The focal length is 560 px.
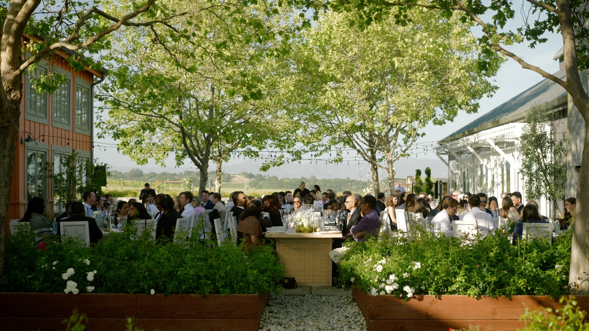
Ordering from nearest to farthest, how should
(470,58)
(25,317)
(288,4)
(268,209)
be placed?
(25,317) < (288,4) < (268,209) < (470,58)

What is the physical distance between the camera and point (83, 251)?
21.0ft

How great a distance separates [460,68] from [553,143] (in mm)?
10860

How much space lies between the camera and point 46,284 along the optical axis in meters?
6.07

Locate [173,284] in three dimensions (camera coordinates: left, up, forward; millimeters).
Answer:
(1260, -1234, 5863)

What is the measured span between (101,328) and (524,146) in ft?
43.0

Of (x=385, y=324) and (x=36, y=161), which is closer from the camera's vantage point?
(x=385, y=324)

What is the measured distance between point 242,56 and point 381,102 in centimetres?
1266

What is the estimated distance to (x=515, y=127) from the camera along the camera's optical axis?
55.8 ft

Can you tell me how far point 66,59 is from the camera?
9.60m

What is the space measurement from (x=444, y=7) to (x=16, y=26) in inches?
209

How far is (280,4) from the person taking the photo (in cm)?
764

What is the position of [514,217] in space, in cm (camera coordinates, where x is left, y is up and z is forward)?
(-399, -95, 1026)

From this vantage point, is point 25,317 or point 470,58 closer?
point 25,317

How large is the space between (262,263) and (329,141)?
24096 millimetres

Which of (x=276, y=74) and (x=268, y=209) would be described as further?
(x=276, y=74)

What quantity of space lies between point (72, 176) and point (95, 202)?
385cm

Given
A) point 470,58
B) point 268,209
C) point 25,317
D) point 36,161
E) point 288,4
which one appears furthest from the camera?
point 470,58

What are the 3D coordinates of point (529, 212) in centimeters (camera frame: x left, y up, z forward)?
(-358, -71, 860)

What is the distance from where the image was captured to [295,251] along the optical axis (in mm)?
9021

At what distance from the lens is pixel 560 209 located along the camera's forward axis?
15502 millimetres

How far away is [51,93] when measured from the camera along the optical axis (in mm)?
9191

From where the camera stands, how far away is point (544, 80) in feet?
87.2
